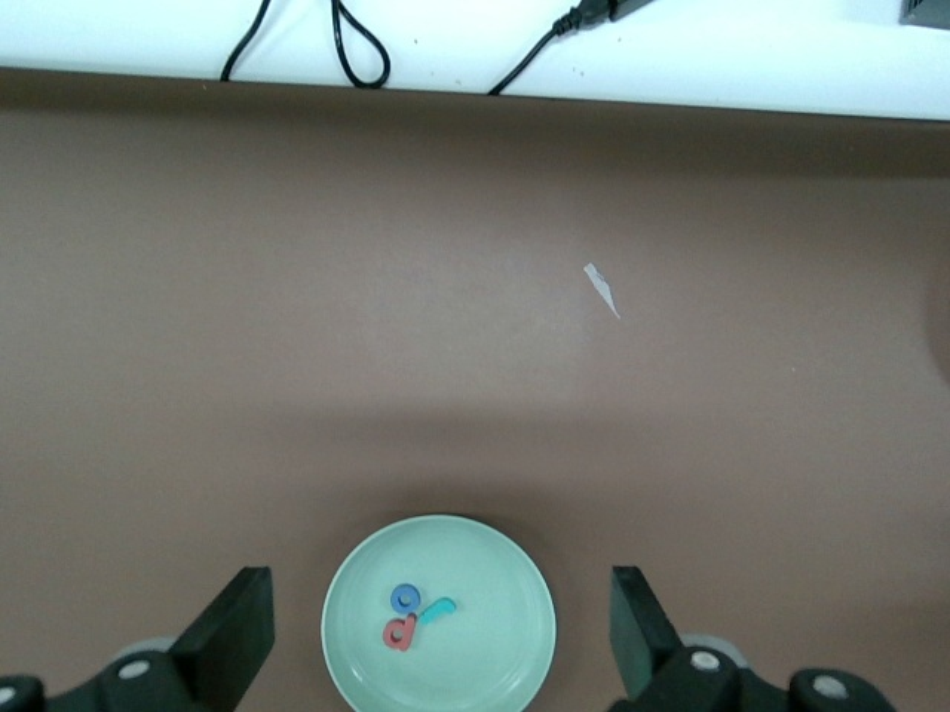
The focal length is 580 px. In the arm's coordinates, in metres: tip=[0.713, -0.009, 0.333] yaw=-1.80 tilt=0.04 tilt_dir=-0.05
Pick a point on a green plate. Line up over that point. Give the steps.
Green plate: at (483, 656)
Where the gripper would land: (471, 415)
Offset right in the image: about 0.007 m
Offset up in the image: about -0.212 m
Image right, in the arm's axes = (cos(yaw), sin(yaw)) = (cos(-1.80), sin(-1.80)) = (-0.227, -0.974)
Image up, in the arm's axes = (-sin(yaw), cos(yaw)) = (0.974, -0.227)
Move = offset right * image right + offset up * image up = 0.007 * (-0.227, -0.974) + (-0.212) * (0.974, -0.227) = (-0.208, 0.041) m
Goal = tip + move = (0.713, -0.009) + (-0.208, 0.041) = (0.505, 0.032) m
Distance to move = sqrt((-0.208)^2 + 0.041^2) = 0.212 m
Lined up to begin with (within 0.02 m)? 0.212 >= 0.02, so no
